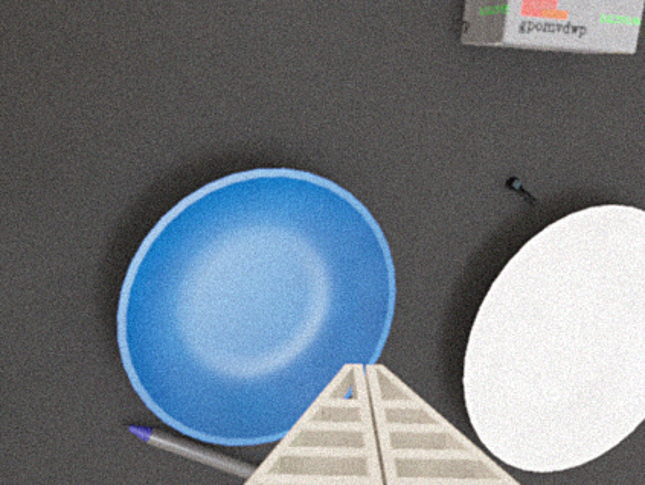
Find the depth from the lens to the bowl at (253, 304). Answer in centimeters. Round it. ~30 cm
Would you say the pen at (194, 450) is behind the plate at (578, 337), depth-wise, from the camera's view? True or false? False
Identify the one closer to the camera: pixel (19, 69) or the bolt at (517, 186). Pixel (19, 69)
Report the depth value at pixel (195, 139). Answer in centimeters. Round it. ~27 cm
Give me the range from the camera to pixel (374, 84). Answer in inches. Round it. ~12 in
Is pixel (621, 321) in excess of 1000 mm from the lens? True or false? False
